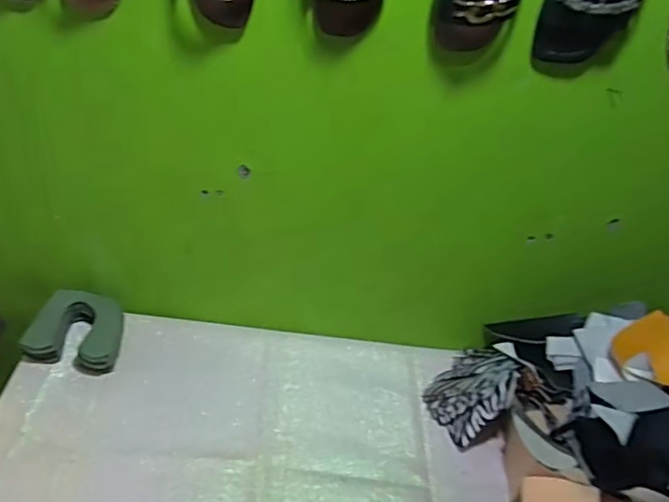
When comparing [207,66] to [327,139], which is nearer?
[207,66]

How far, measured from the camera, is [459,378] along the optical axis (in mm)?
995

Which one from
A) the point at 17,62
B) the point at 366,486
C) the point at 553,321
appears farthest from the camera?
the point at 553,321

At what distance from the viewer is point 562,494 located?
0.81 meters

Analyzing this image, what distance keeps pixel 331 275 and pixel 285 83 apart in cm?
35.7

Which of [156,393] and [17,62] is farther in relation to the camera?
[156,393]

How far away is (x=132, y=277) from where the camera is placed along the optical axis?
1.01 meters

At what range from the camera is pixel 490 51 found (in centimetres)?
75.1

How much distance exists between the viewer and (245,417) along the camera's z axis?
943 mm

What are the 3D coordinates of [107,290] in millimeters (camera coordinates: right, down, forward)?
(-417, 73, 1016)

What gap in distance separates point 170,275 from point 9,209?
0.979ft

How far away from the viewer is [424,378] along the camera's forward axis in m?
1.08

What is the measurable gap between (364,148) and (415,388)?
44.2 centimetres

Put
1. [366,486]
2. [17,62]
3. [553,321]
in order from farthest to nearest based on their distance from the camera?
[553,321] → [366,486] → [17,62]

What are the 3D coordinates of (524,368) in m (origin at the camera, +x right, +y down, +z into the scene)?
(0.286, 0.183, 0.950)

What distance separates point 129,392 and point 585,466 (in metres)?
0.69

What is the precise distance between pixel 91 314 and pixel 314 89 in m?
0.56

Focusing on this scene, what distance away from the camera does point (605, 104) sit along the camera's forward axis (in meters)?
0.79

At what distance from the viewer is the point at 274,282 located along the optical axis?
105.1 cm

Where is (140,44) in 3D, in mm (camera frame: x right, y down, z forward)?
(-266, -279, 758)

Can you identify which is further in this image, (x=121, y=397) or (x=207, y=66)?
(x=121, y=397)

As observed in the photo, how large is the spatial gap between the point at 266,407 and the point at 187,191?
385 millimetres

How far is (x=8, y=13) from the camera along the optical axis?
725mm
